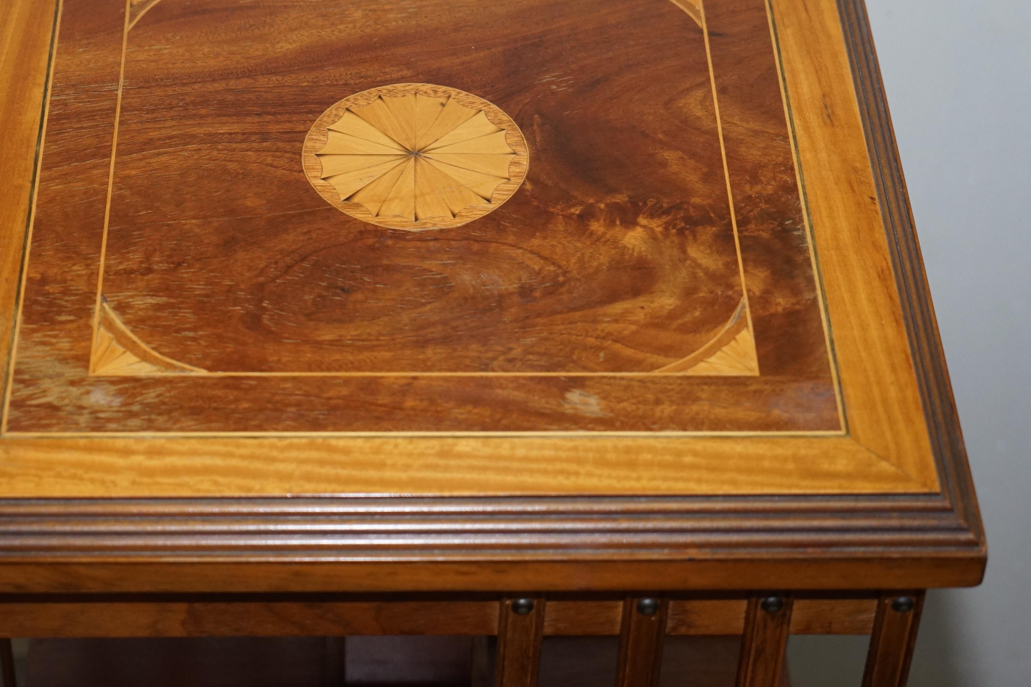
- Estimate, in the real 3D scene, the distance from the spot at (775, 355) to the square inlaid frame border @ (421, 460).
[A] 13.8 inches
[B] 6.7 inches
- B
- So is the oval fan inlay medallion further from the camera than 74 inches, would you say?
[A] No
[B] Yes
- A
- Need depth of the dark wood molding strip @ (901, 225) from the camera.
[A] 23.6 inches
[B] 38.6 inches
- B
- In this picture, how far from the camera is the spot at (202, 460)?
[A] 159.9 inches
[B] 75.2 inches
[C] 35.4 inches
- C
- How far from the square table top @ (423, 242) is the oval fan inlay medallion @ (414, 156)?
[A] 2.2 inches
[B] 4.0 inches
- A
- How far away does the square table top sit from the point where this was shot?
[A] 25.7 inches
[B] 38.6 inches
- B
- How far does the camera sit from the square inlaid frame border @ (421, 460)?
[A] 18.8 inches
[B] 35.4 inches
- B
